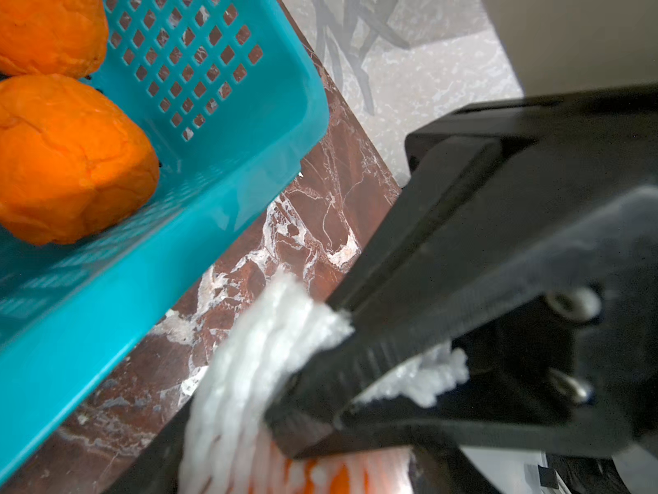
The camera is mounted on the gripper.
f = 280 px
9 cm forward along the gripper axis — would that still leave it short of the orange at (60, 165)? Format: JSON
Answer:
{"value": false}
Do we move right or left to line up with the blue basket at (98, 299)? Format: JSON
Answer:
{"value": "left"}
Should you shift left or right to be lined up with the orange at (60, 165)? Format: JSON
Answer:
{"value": "left"}
